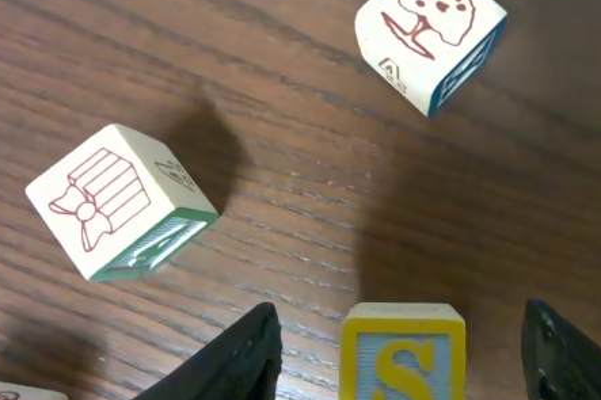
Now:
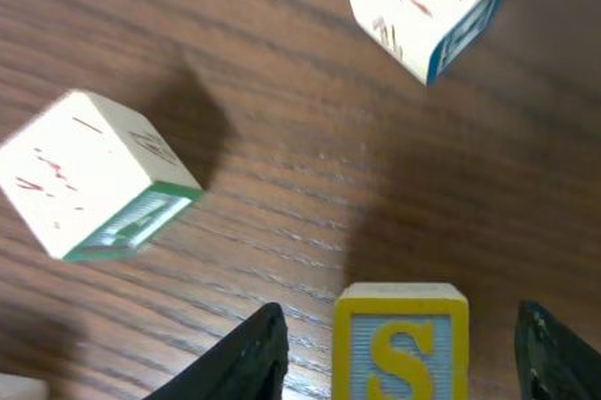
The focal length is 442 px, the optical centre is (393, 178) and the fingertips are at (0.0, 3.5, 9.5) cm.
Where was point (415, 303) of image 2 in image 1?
[416, 322]
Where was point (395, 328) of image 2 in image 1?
[397, 346]
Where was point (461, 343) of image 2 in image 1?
[459, 361]
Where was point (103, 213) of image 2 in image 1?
[130, 237]
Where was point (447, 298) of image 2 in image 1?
[445, 319]
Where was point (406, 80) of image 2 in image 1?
[409, 112]
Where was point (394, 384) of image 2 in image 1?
[396, 398]
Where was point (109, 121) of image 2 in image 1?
[136, 151]
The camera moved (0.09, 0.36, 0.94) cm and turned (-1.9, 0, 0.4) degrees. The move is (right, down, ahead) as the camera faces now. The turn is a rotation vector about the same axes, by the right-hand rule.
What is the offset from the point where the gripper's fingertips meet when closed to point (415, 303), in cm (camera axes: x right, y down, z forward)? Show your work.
In image 1: (416, 322)
Lens distortion: small
Without the rotation = (416, 322) rotated by (1.9, 0, -0.4) degrees = (417, 306)
Disparity in y = 306 − 303 = 3 px, too small to triangulate
Estimated depth ≈ 9.0 cm
Right of the camera = (x − centre x) × depth ÷ focal length = (415 − 393) × 9.0 ÷ 442 = 0.4 cm
Down from the camera = (y − centre y) × depth ÷ focal length = (303 − 178) × 9.0 ÷ 442 = 2.5 cm
From the fingertips = (right, down, depth) − fingertips = (0.4, 2.5, 9.0) − (0.0, 3.5, 9.5) = (0.4, -1.0, -0.5) cm
Would closing now pinch that exact spot? maybe
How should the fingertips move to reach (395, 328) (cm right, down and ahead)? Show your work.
In image 1: (397, 346)
Lens distortion: small
Without the rotation = (397, 346) rotated by (1.9, 0, -0.4) degrees = (398, 329)
Disparity in x = 398 − 395 = 3 px, too small to triangulate
Estimated depth ≈ 8.9 cm
Right of the camera = (x − centre x) × depth ÷ focal length = (395 − 393) × 8.9 ÷ 442 = 0.0 cm
Down from the camera = (y − centre y) × depth ÷ focal length = (328 − 178) × 8.9 ÷ 442 = 3.0 cm
From the fingertips = (right, down, depth) − fingertips = (0.0, 3.0, 8.9) − (0.0, 3.5, 9.5) = (0.0, -0.5, -0.6) cm
Would closing now pinch that exact spot? yes
